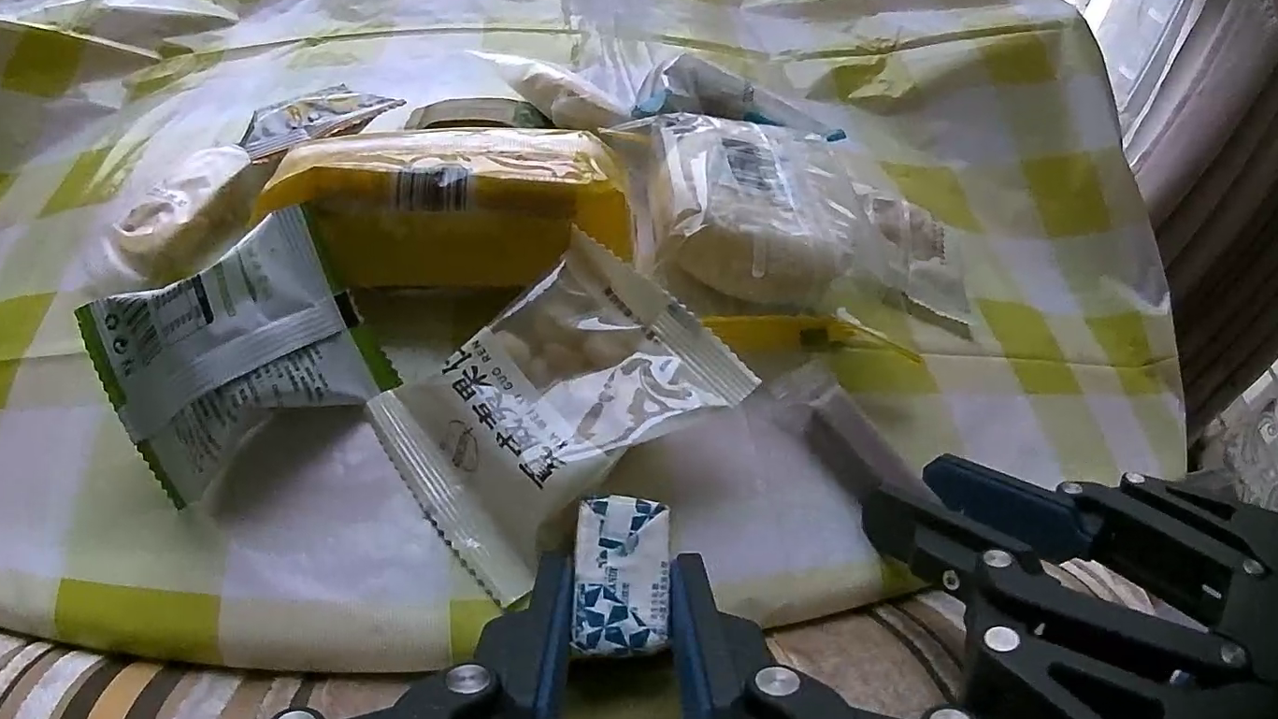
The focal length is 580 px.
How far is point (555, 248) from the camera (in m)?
0.146
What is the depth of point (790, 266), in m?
0.155
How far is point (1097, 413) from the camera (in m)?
0.210
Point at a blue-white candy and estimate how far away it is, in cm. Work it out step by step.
Location: (621, 570)
Edge pixels: (619, 659), (621, 496)
Span in the image = √((621 − 619)² + (659 − 496)²) = 163 px
Actual span ≈ 3.5 cm
Depth = focal length × actual span / span in the image = 580 × 3.5 / 163 = 12.5 cm
